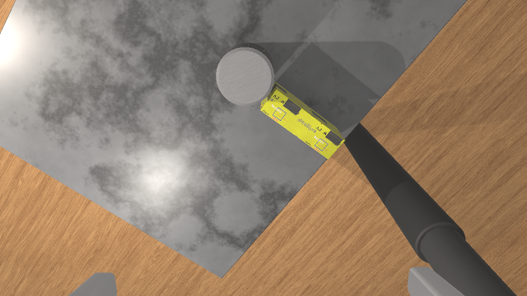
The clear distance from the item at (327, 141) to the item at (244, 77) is 0.009 m.
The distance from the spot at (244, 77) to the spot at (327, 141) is 0.158 m.
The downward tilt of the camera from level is 70°.
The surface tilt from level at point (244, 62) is 0°.
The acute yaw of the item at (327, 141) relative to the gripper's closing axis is 37°.
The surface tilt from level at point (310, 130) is 0°.
